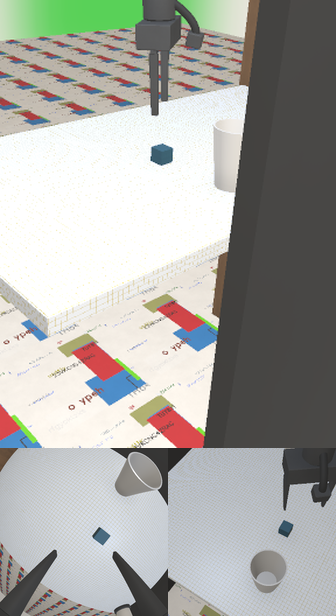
Going by depth from the camera, is the cube at [101, 536] the nearer one relative to the point at [58, 597]? Reply YES or NO.
YES
Can you estimate how far the cube at [101, 536] is from the cup at [144, 472]? Reply in plain English.
My estimate is 18.4 cm.
the point at [114, 531] further than 10 cm from cam
Reply YES or NO.
YES
Does the cup at [144, 472] appear closer to the camera than the point at [123, 514] in this picture? Reply YES or NO.
YES
Along the viewing direction, how far away is the point at [4, 539]? Reply in plain English.
The point at [4, 539] sits about 21.6 cm away.
Could you estimate how far the point at [4, 511] is from the camera? Reply in plain English.
The depth is 19.9 cm.
Depth of the point at [56, 516] from the viewer? Reply in plain English.
Roughly 20.0 cm from the viewpoint.
